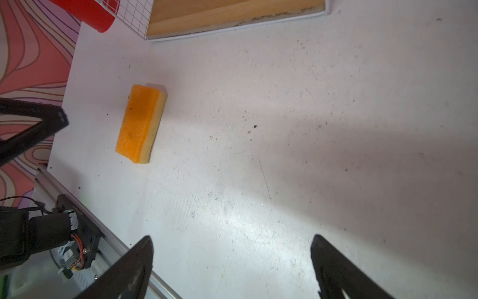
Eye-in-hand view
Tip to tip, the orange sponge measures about 0.115 m.
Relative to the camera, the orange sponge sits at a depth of 0.271 m.
